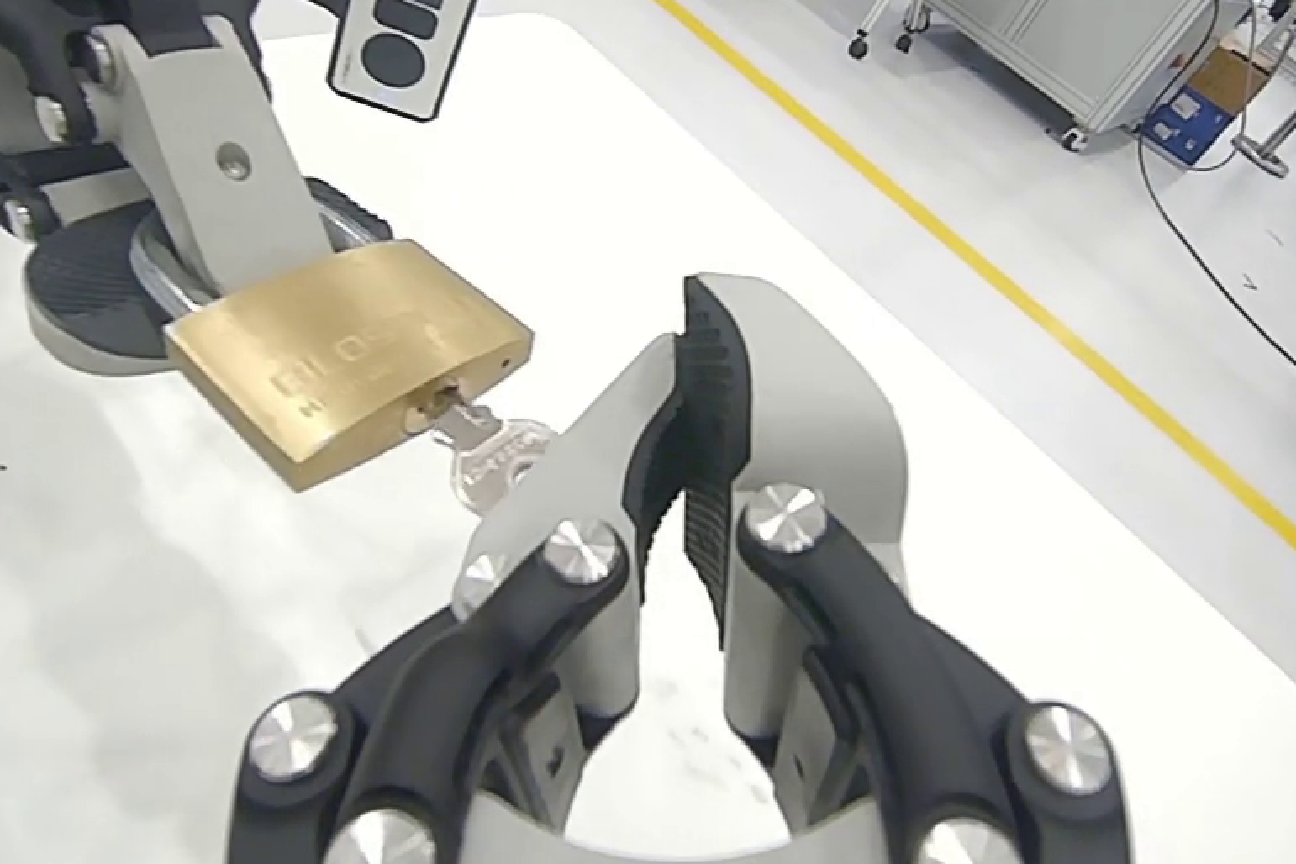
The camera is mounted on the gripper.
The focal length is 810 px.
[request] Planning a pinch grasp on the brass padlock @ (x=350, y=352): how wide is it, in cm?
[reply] 4.6
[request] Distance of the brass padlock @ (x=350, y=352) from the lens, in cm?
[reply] 12.3
